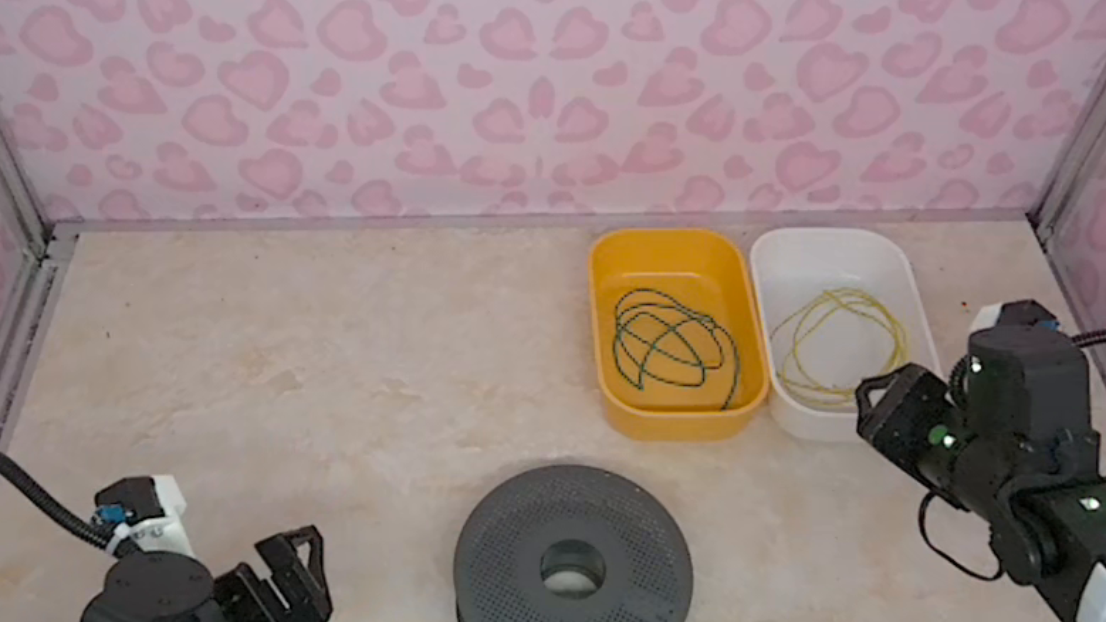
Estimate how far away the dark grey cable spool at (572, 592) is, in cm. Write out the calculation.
Endpoints: (449, 592), (696, 592)
True size ~ 20.3 cm
Size in the image = 696 - 449 = 247 px
Focal length ~ 1060 px
Distance = focal length * true size / size in the image = 1060 * 20.3 / 247 = 87.1 cm
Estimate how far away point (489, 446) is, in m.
1.04
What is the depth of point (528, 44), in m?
1.09
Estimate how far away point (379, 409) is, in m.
1.07
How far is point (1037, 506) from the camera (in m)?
0.60
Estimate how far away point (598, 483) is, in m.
0.94
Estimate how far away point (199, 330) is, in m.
1.14
